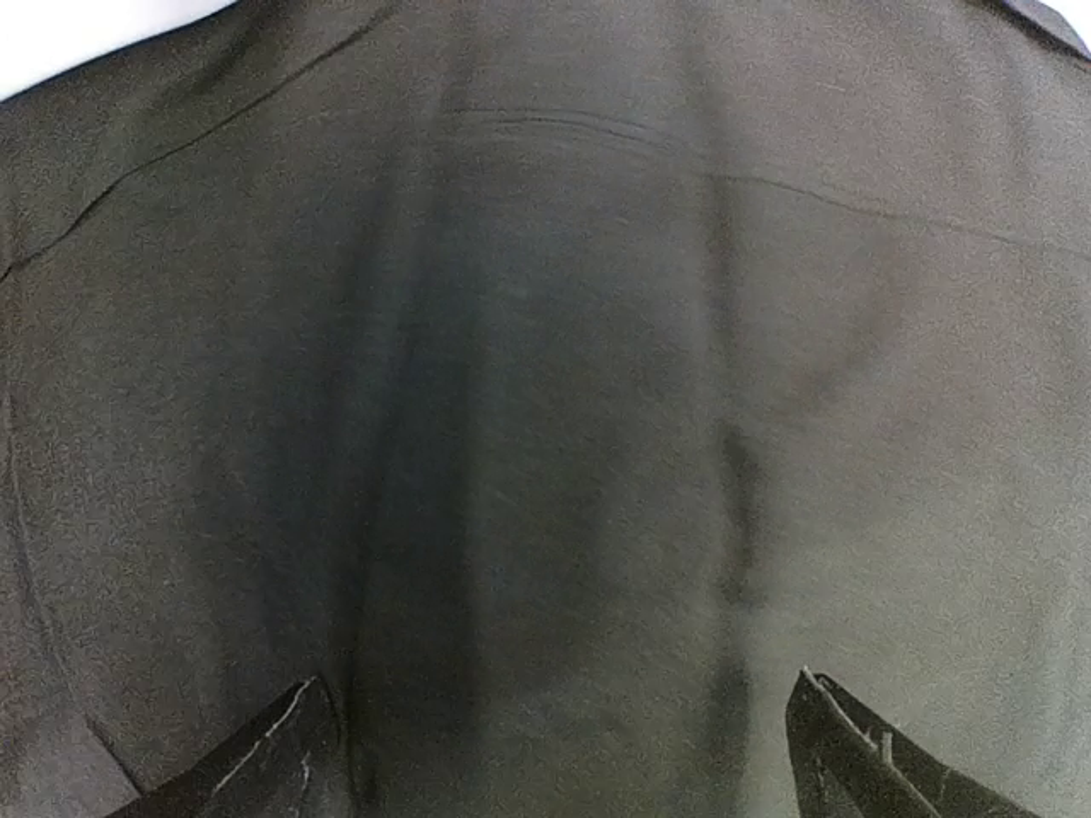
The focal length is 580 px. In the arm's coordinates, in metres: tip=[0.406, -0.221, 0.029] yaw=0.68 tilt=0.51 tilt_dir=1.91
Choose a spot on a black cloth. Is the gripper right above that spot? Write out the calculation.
Black cloth: pixel (542, 375)
Spot straight below the gripper: (546, 683)
Error right in the image ≈ 0.000 m
Error up in the image ≈ 0.063 m
Image right, in the arm's axes = (cos(yaw), sin(yaw)) = (cos(0.68), sin(0.68)) = (0.778, 0.629)
Image up, in the arm's axes = (-sin(yaw), cos(yaw)) = (-0.629, 0.778)
Move = error right · image right + error up · image up = 0.000 · (0.778, 0.629) + 0.063 · (-0.629, 0.778) = (-0.040, 0.049) m
Goal = tip + move = (0.406, -0.221) + (-0.040, 0.049) = (0.366, -0.172) m
Distance to move = √((-0.040)² + 0.049²) = 0.063 m
Lined up (within 0.02 m)? 0.063 ≥ 0.02, so no
